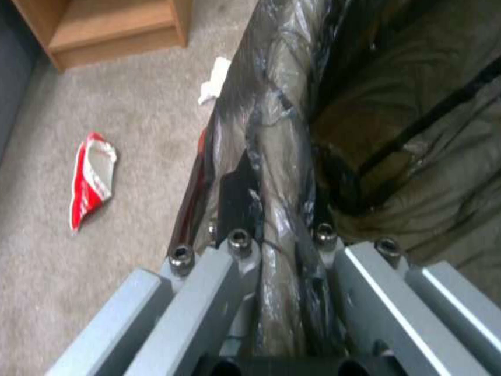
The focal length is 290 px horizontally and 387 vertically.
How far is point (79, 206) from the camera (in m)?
0.584
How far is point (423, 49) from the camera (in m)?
0.210
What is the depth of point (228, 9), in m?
0.834
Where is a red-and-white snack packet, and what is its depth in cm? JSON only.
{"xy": [96, 156], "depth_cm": 61.2}
